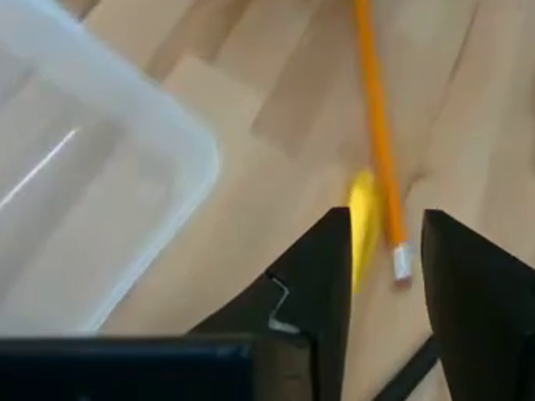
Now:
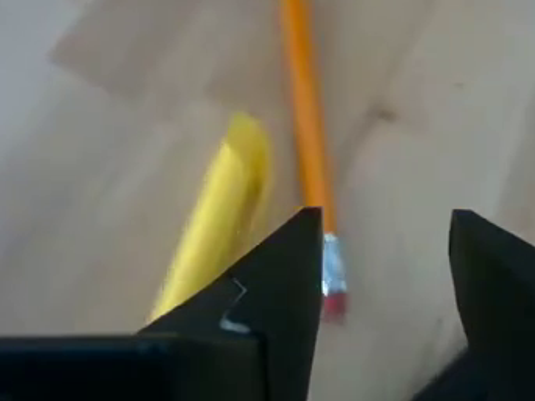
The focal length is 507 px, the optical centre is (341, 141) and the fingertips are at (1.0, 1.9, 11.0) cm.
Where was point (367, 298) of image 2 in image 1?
[417, 281]
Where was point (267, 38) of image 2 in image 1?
[363, 123]
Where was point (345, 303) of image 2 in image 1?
[410, 283]
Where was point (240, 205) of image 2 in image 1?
[368, 224]
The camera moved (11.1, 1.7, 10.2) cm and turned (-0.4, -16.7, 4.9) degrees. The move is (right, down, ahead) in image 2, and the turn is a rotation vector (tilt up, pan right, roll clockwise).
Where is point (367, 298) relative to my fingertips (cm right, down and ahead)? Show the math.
Match in image 1: (417, 281)
Lens distortion: small
Corrected for the turn = (417, 281) rotated by (0.4, 16.7, -4.9) degrees = (593, 276)
Disparity in x = 593 - 367 = 226 px
Pixels from centre = 593 - 341 = 252 px
Depth = (focal length · move right - pixels from centre · move ahead) / disparity = (507 · 11.1 - 252 · 10.2) / 226 = (5627.7 - 2570.4) / 226 = 3057.3 / 226 = 13.5 cm
Right of the camera = (x - centre x) · depth / focal length = (367 - 341) · 13.5 / 507 = 0.7 cm
Down from the camera = (y - centre y) · depth / focal length = (298 - 141) · 13.5 / 507 = 4.2 cm
From the fingertips = (right, down, depth) - fingertips = (0.7, 4.2, 13.5) - (1.0, 1.9, 11.0) = (-0.3, 2.3, 2.5) cm
Between the fingers? no
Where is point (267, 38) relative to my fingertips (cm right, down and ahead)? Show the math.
Match in image 1: (363, 123)
Lens distortion: small
Corrected for the turn = (363, 123) rotated by (0.4, 16.7, -4.9) degrees = (515, 110)
Disparity in x = 515 - 267 = 248 px
Pixels from centre = 515 - 341 = 174 px
Depth = (focal length · move right - pixels from centre · move ahead) / disparity = (507 · 11.1 - 174 · 10.2) / 248 = (5627.7 - 1774.8) / 248 = 3852.9 / 248 = 15.5 cm
Right of the camera = (x - centre x) · depth / focal length = (267 - 341) · 15.5 / 507 = -2.3 cm
Down from the camera = (y - centre y) · depth / focal length = (38 - 141) · 15.5 / 507 = -3.1 cm
From the fingertips = (right, down, depth) - fingertips = (-2.3, -3.1, 15.5) - (1.0, 1.9, 11.0) = (-3.3, -5.0, 4.5) cm
Between the fingers? no
